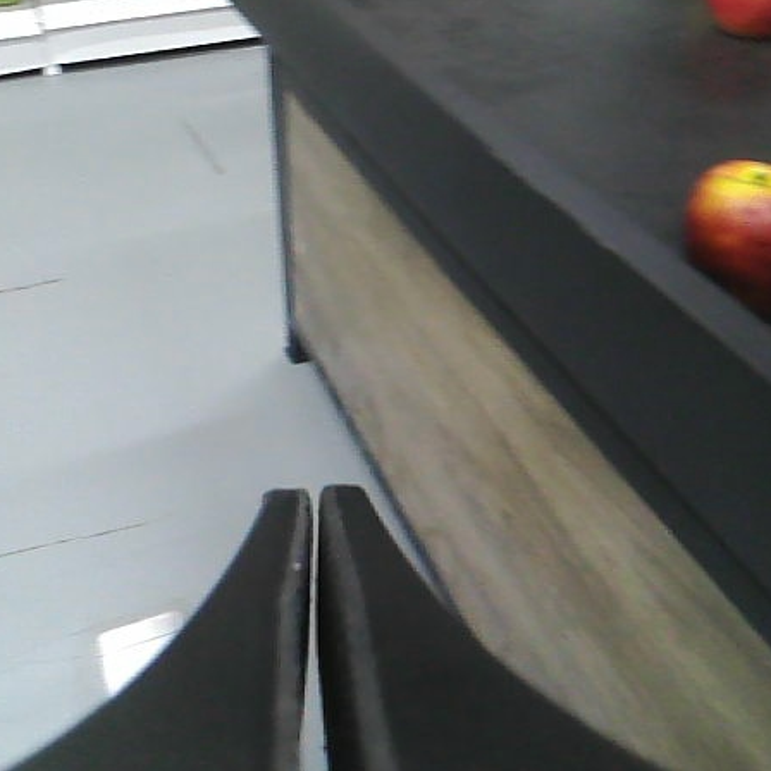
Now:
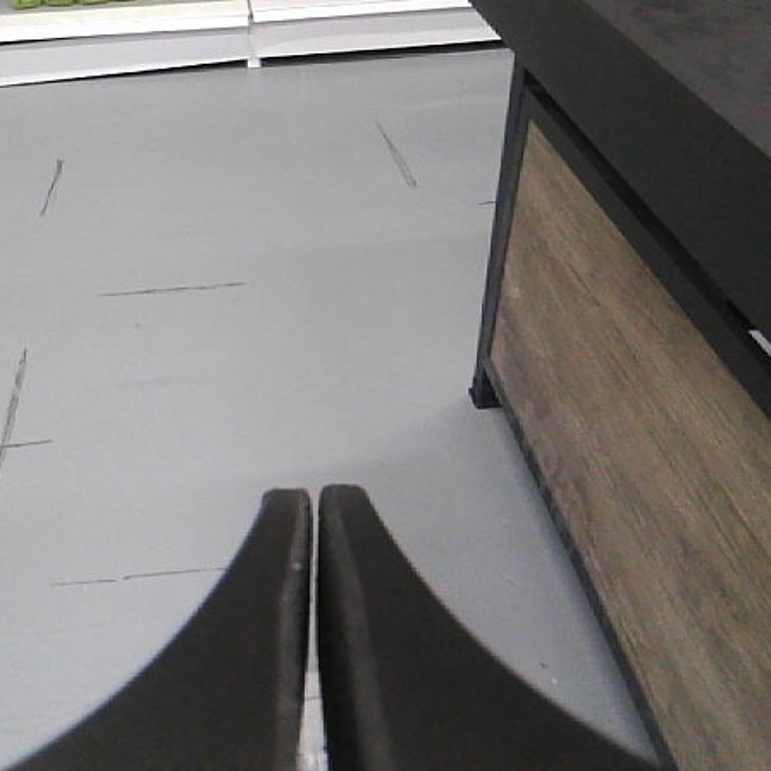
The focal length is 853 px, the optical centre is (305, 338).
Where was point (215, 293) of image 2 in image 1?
[33, 292]
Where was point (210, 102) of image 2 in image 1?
[11, 111]
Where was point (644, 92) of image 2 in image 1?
[337, 43]
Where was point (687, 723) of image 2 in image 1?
[465, 581]
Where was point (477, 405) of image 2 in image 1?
[292, 361]
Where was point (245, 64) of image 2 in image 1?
[42, 72]
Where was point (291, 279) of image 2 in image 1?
[108, 270]
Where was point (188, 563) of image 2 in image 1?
[26, 542]
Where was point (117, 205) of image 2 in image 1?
out of view
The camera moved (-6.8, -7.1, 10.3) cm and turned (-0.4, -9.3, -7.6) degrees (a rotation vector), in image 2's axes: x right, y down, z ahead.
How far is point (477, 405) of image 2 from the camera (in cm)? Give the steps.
In image 1: (292, 361)
Lens distortion: small
Corrected for the turn = (292, 361) rotated by (0.4, 9.3, 7.6) degrees = (428, 363)
Disparity in x = 428 - 477 = -49 px
Pixels from centre = 428 - 305 = 123 px
Depth = (focal length · move right - pixels from centre · move ahead) / disparity = (853 · (-6.8) - 123 · 10.3) / (-49) = (-5800.4 - 1266.9) / (-49) = -7067.3 / (-49) = 144.2 cm
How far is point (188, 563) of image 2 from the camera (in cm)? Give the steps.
In image 1: (26, 542)
Lens distortion: small
Corrected for the turn = (26, 542) rotated by (0.4, 9.3, 7.6) degrees = (150, 500)
Disparity in y = 500 - 563 = -63 px
Pixels from centre = 500 - 338 = 162 px
Depth = (focal length · move down - pixels from centre · move ahead) / disparity = (853 · (-7.1) - 162 · 10.3) / (-63) = (-6056.3 - 1668.6) / (-63) = -7724.9 / (-63) = 122.6 cm
